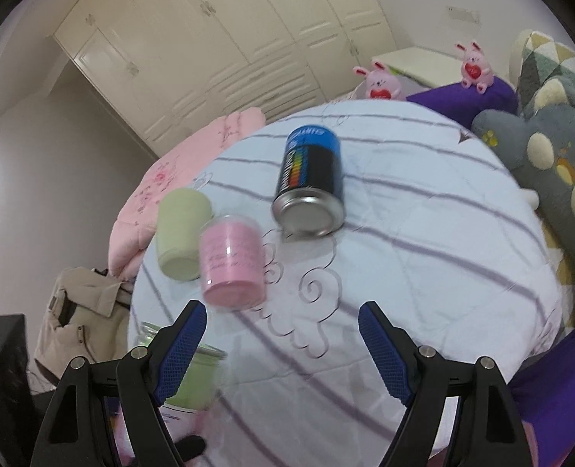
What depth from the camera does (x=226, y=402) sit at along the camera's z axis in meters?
0.156

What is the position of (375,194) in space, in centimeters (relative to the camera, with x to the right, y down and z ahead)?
(8.5, -3.9, 21.8)

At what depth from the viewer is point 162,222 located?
0.269 metres

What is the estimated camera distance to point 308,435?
116 millimetres

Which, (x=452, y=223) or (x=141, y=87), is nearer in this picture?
(x=452, y=223)

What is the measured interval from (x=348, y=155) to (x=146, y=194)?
3.694 feet

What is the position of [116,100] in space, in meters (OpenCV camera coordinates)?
(-1.498, -1.211, 1.452)

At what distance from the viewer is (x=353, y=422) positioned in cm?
11.1

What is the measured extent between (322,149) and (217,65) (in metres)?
1.832

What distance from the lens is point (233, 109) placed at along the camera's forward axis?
174.2 centimetres

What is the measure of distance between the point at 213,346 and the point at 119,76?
89.15 inches

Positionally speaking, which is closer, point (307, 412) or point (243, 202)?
point (307, 412)

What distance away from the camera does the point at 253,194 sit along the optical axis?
1.039 ft

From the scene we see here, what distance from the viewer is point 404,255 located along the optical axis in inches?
6.59

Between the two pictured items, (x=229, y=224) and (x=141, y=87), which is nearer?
(x=229, y=224)

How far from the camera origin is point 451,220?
161 mm

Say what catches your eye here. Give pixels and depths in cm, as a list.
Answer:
- pale green cup [179,235]: 24.7 cm
- blue-and-black can [310,179]: 18.7 cm
- pink cup [233,264]: 18.4 cm

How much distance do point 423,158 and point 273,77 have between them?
70.76 inches
